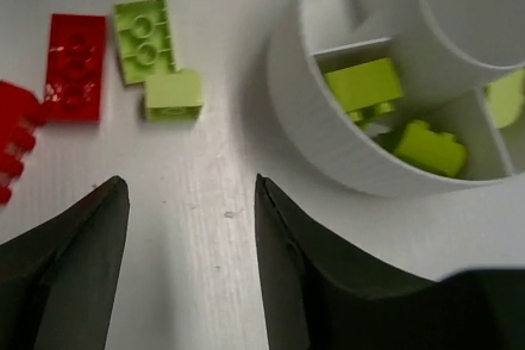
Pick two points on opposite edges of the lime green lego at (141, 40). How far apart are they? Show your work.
True size ≈ 3.1 cm
Opposite edges: (118, 44), (170, 37)
Size in the image = √((170 - 118)² + (44 - 37)²) = 52 px
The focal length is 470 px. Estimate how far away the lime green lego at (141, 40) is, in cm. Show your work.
Depth = focal length · true size / size in the image = 470 · 3.1 / 52 = 28.0 cm
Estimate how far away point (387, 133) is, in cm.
23.9
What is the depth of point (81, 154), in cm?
27.4
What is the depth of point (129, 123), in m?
0.282
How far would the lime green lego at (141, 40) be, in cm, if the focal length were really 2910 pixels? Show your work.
Depth = focal length · true size / size in the image = 2910 · 3.1 / 52 = 173.5 cm
